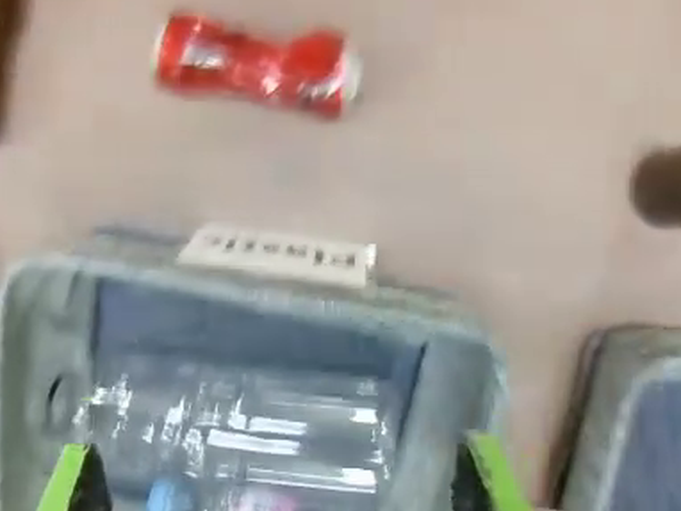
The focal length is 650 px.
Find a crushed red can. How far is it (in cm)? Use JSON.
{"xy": [202, 57], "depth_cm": 37.4}
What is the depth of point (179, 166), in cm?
43.0
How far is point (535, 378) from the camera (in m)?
0.412
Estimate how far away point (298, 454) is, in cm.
42.9
